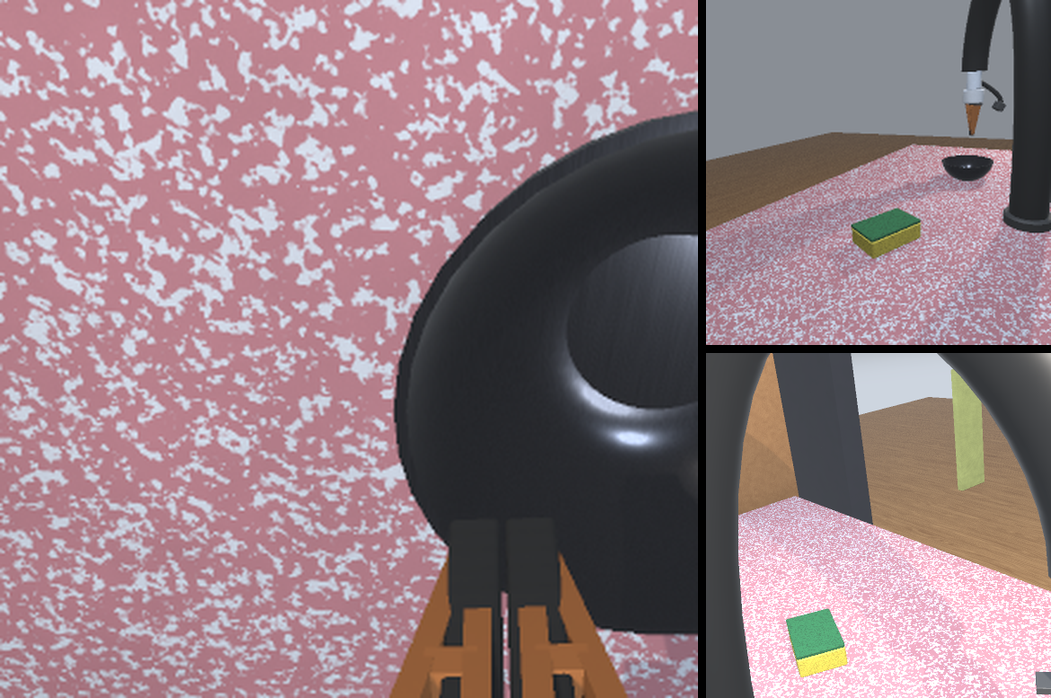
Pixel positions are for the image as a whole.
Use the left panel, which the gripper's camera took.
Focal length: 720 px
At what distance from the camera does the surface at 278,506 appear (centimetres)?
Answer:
26.4
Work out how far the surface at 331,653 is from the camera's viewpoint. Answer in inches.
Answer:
11.9
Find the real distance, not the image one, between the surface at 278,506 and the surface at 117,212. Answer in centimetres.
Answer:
11.2
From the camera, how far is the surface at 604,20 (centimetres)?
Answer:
16.5
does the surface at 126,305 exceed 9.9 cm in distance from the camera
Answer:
yes
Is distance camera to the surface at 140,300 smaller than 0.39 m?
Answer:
yes
